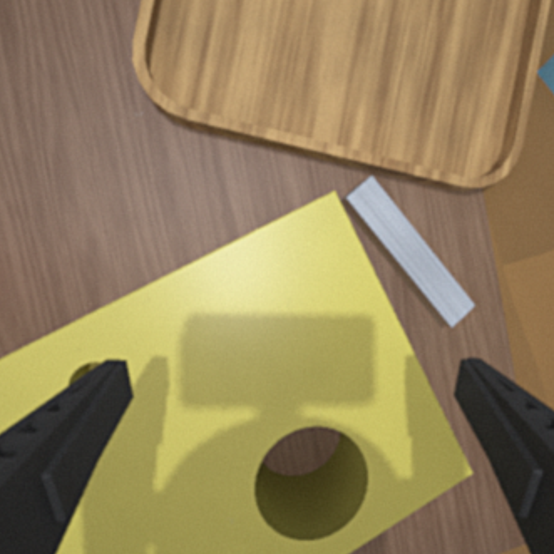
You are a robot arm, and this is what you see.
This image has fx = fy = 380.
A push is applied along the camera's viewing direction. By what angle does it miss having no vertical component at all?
83°
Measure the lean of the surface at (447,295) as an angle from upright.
90°
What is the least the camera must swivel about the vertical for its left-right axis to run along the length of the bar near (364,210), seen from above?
49°
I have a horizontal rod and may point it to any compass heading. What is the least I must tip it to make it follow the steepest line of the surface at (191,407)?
0°
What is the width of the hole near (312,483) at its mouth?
4.7 cm
